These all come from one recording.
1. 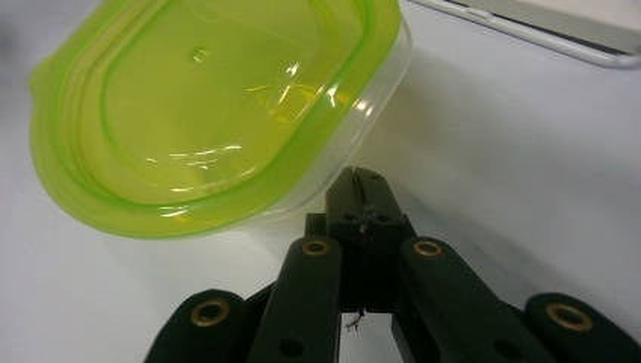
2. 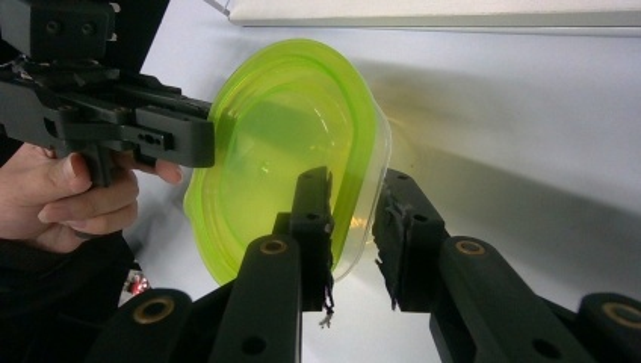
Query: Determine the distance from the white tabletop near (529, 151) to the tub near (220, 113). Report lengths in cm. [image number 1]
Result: approx 13.0 centimeters
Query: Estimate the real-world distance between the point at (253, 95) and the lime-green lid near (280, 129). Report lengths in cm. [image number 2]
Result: Approximately 3.0 centimeters.
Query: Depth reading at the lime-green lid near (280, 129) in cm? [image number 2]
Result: The lime-green lid near (280, 129) sits about 13.6 centimeters away.
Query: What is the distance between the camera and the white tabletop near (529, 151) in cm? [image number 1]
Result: Around 11.5 centimeters.
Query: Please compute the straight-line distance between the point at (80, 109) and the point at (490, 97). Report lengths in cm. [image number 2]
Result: Estimated: 19.1 centimeters.
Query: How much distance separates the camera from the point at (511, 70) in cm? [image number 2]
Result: I'd say 13.8 centimeters.
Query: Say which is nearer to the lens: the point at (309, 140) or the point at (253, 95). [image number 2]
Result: The nearer one is the point at (309, 140).
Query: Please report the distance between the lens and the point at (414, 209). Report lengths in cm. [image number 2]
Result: The camera is 7.8 centimeters from the point at (414, 209).
